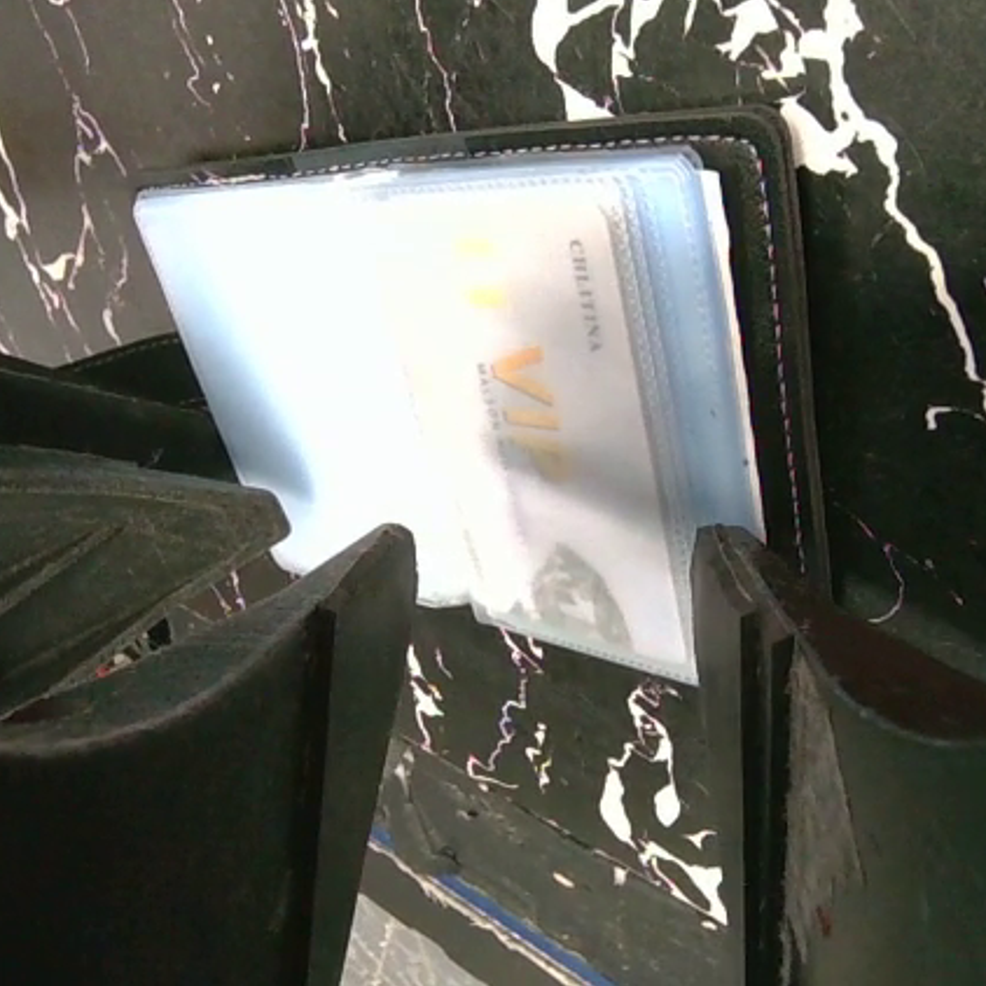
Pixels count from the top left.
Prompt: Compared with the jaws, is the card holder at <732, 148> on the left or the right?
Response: right

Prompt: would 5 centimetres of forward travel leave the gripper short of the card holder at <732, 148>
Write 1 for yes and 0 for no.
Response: 0

